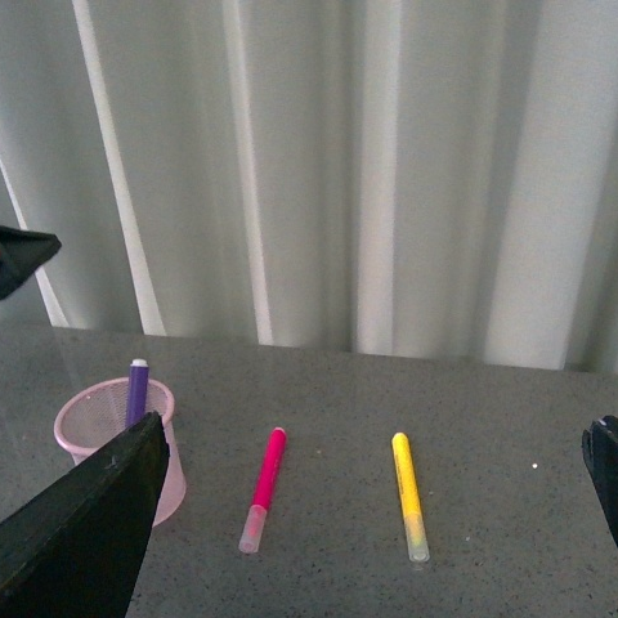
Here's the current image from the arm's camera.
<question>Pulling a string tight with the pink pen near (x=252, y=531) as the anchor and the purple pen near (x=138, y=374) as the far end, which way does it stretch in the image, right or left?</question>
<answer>left</answer>
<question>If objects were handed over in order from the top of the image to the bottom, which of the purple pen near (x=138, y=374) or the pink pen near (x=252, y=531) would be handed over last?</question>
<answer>the pink pen</answer>
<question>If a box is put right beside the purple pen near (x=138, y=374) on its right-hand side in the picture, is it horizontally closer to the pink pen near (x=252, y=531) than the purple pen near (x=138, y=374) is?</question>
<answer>yes</answer>
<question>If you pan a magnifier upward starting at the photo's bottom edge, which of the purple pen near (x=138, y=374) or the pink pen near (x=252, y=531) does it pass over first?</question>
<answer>the pink pen</answer>
